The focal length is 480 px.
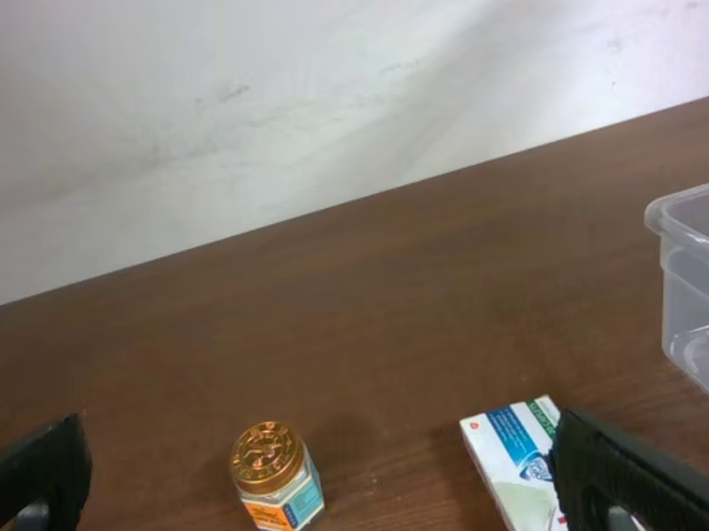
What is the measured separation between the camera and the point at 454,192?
577 mm

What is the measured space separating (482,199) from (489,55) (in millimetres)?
175

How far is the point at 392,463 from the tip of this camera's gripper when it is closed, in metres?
0.207

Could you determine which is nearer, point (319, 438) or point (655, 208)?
point (655, 208)

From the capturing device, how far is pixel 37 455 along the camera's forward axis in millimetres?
75

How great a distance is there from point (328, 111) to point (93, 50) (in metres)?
0.264

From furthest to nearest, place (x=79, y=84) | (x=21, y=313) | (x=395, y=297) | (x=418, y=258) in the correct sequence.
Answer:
(x=21, y=313)
(x=79, y=84)
(x=418, y=258)
(x=395, y=297)

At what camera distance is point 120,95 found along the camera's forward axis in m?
0.522

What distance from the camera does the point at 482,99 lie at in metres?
0.593

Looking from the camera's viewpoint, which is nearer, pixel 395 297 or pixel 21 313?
pixel 395 297

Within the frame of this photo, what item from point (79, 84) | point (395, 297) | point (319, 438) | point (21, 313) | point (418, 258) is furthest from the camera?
point (21, 313)

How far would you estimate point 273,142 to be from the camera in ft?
1.896

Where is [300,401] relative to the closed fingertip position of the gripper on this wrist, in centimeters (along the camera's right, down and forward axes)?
(-3.2, 6.4, 24.7)

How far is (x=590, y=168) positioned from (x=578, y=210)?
0.317 ft

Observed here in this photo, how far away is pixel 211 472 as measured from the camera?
305mm

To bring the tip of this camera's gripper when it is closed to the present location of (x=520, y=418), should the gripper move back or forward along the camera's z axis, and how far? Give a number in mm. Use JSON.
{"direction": "forward", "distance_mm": 164}

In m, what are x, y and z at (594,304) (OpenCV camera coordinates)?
(0.174, 0.029, 0.359)

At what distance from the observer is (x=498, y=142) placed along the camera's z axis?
0.624 m

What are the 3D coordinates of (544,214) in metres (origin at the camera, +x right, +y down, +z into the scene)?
(0.186, -0.050, 0.485)

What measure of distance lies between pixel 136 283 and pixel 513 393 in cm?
45.8

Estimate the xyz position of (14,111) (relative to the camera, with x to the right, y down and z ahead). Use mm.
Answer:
(-383, -174, 511)

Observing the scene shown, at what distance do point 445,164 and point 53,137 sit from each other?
474 mm

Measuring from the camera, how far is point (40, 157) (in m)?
0.539

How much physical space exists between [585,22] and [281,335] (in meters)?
0.501

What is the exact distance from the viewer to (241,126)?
56.2 cm

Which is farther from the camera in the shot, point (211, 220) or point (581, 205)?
point (211, 220)

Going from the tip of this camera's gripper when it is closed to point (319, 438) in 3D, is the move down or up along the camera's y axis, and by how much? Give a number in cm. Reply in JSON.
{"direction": "down", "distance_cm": 7.9}
